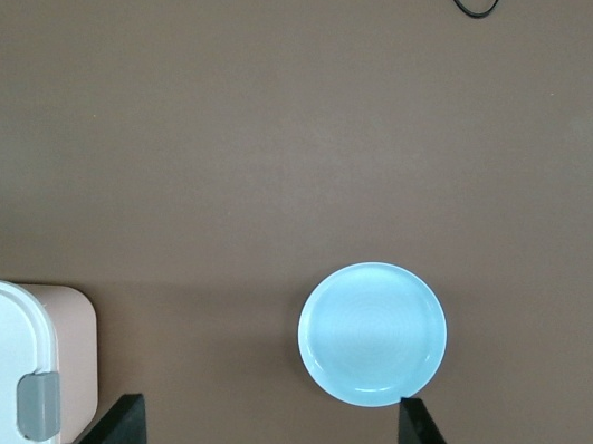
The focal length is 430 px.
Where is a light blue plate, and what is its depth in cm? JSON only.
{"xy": [372, 321], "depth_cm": 55.2}
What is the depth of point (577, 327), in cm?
54.7
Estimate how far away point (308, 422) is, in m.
0.57
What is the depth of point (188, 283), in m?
0.56
